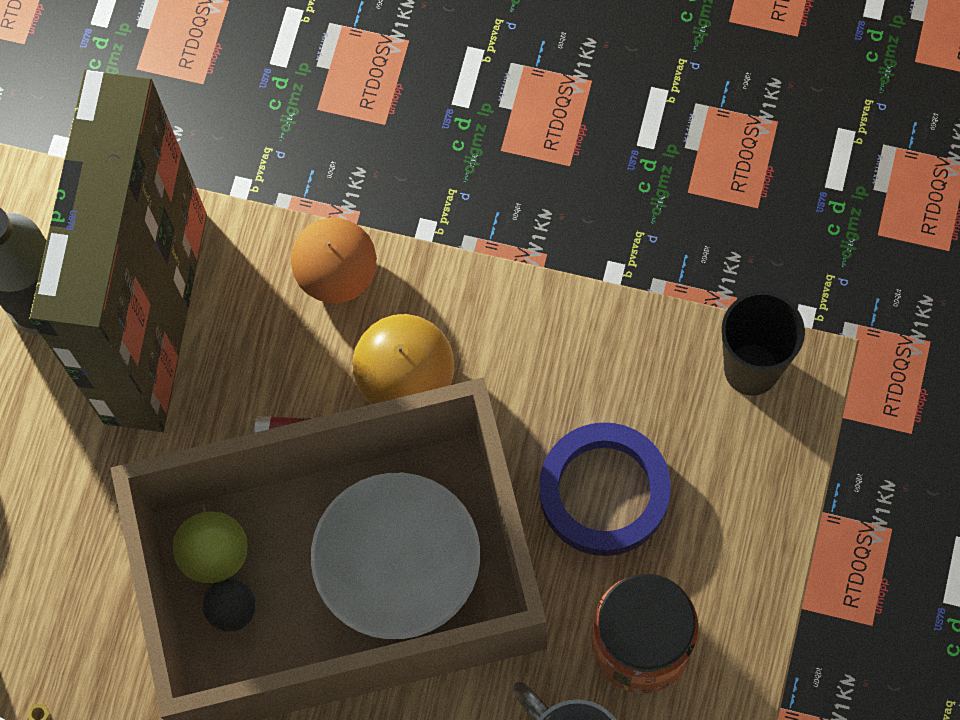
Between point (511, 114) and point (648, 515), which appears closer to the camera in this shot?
point (648, 515)

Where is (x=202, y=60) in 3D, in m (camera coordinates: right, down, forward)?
(-0.335, -0.362, 2.729)

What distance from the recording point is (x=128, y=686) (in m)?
1.829

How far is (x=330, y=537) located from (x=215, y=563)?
100 millimetres

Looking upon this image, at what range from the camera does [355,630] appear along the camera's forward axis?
1.834m

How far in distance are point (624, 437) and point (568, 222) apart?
831 millimetres

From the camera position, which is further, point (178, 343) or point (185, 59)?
point (185, 59)

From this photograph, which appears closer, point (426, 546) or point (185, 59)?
point (426, 546)

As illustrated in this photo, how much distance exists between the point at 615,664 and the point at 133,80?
57.3 centimetres

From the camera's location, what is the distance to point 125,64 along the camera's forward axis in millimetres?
2730

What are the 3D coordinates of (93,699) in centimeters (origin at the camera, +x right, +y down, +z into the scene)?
(-31.3, 27.5, 182.7)

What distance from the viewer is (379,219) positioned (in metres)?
2.662

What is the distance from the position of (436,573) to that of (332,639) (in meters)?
0.100

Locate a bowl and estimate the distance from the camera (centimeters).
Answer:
[395,555], 184.7 centimeters

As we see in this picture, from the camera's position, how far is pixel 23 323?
6.216ft

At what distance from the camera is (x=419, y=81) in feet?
8.898

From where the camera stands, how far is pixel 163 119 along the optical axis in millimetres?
1732

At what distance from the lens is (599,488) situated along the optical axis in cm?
186.6

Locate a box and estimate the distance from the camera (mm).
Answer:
(120, 253), 1652 mm
